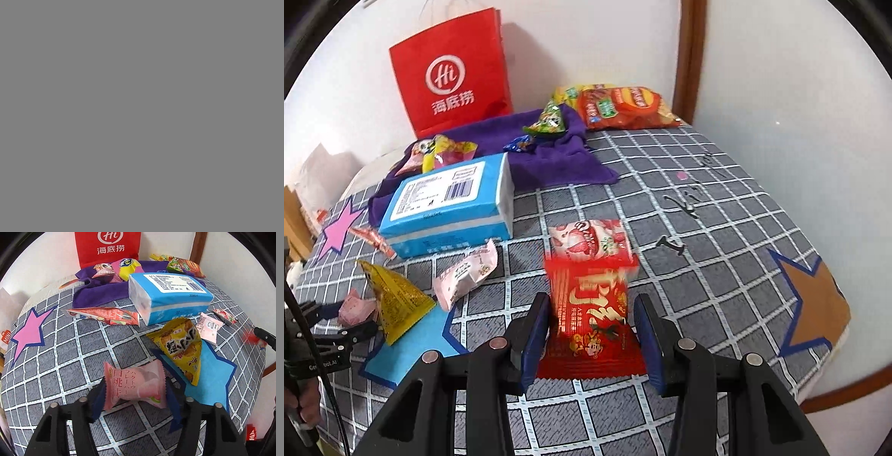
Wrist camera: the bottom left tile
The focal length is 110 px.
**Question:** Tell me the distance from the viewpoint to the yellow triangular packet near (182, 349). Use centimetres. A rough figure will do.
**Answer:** approximately 11cm

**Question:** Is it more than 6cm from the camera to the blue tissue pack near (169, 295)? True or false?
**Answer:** true

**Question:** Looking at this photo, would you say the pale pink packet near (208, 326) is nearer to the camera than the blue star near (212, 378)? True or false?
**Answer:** false

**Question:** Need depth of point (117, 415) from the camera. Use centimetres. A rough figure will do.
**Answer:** approximately 10cm

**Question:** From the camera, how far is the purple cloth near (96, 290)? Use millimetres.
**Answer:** approximately 160mm

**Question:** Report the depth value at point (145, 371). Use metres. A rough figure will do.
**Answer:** approximately 0.10m

